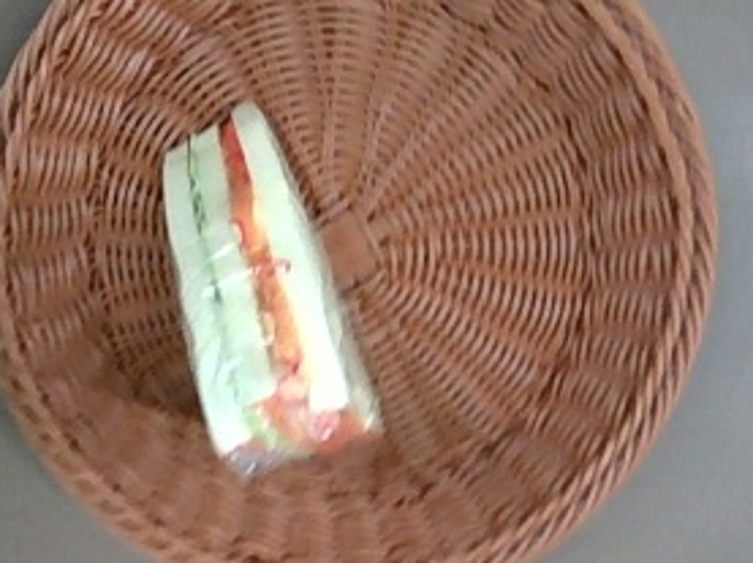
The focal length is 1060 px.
Is the sandwich more than 3 cm wide, edge to edge?
A: Yes
B: No
A
Which is the closer of the two, the basket or the sandwich?
A: the basket
B: the sandwich
B
